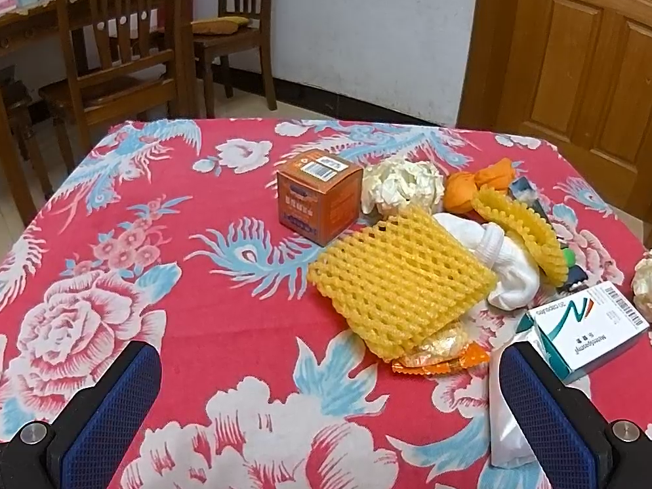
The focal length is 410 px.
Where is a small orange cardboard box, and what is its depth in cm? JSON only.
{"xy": [319, 186], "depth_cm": 26.5}
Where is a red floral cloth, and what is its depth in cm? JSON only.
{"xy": [290, 485], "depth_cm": 15.6}
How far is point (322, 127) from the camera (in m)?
0.462
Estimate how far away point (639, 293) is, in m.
0.226
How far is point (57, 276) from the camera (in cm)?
24.6
